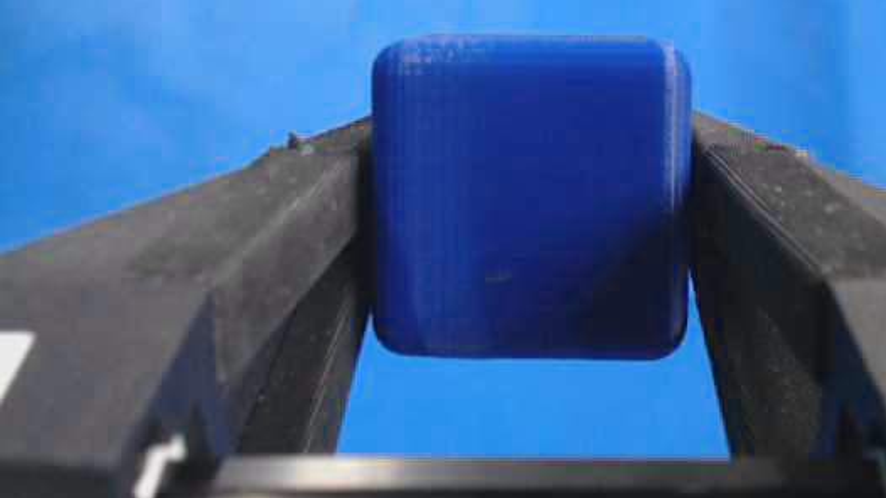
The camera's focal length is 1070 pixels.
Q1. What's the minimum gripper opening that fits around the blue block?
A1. about 42 mm

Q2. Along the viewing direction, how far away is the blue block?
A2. about 140 mm

